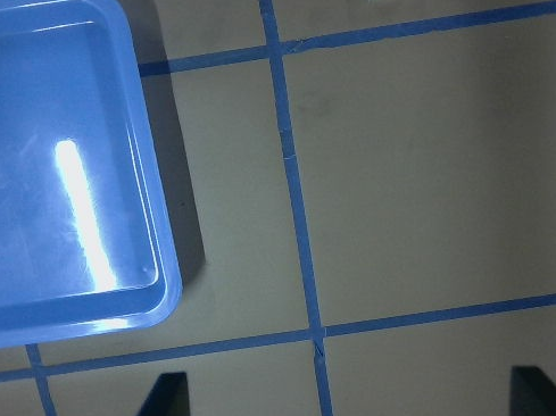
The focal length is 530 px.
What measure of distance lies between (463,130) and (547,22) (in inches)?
4.02

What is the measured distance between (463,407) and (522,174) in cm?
21.6

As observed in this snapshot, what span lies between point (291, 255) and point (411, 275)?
10.3 centimetres

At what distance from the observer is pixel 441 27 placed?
0.40 meters

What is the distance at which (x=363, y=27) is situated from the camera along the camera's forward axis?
1.304 feet

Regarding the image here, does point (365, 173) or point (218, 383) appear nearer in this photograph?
point (365, 173)

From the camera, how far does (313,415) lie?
1.578 feet

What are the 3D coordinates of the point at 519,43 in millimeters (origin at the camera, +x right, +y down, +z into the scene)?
(186, -127, 395)

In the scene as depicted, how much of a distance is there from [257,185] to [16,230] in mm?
202

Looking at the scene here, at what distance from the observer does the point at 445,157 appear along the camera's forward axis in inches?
16.50

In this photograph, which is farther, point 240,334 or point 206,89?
point 240,334

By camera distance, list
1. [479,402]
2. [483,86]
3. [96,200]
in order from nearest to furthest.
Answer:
1. [483,86]
2. [96,200]
3. [479,402]

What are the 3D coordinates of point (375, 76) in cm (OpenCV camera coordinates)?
(7.6, -10.2, 40.6)

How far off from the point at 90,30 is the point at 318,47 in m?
0.17

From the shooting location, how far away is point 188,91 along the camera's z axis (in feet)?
1.36

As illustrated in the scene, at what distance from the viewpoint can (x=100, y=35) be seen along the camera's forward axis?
1.330 feet

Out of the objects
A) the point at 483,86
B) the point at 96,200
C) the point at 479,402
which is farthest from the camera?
the point at 479,402

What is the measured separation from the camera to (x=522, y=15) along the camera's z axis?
0.39 meters

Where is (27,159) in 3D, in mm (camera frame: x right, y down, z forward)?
(-200, -39, 433)

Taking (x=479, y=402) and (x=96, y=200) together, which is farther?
(x=479, y=402)

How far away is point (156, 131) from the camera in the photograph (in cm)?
42.4

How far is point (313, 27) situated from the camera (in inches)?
15.71

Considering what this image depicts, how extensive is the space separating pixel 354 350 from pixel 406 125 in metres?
0.20
